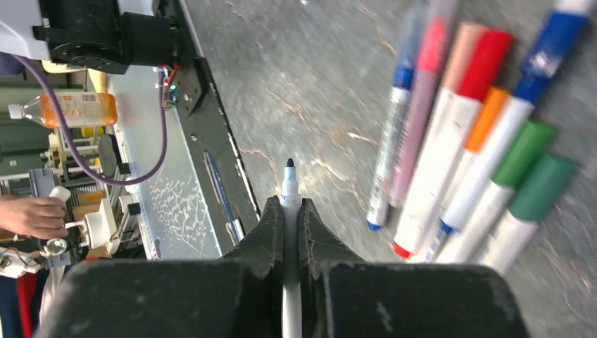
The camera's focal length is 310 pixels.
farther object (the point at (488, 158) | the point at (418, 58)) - the point at (418, 58)
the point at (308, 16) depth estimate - 230 millimetres
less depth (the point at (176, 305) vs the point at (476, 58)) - the point at (176, 305)
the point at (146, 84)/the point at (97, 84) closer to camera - the point at (146, 84)
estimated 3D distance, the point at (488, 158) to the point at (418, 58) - 64 millimetres
